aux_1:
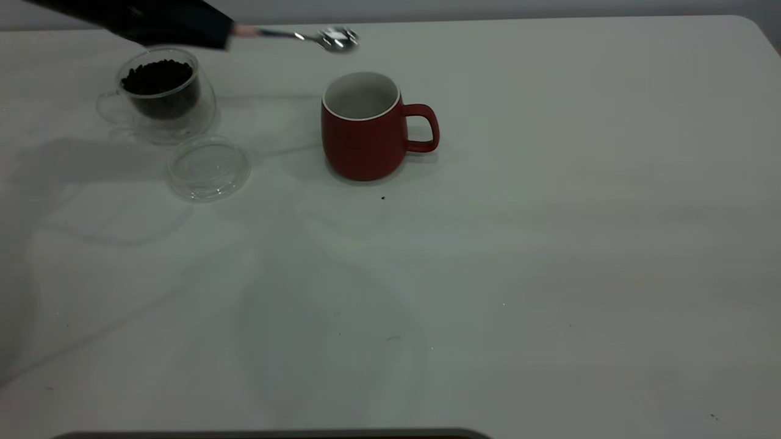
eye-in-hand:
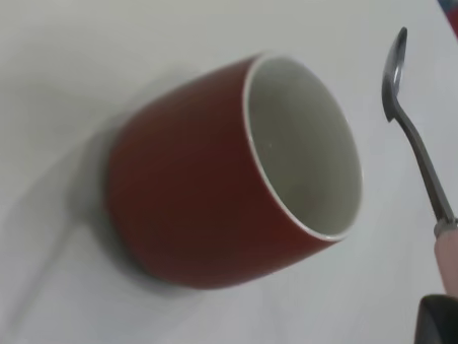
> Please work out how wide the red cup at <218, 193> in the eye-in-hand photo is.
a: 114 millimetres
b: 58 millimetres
a
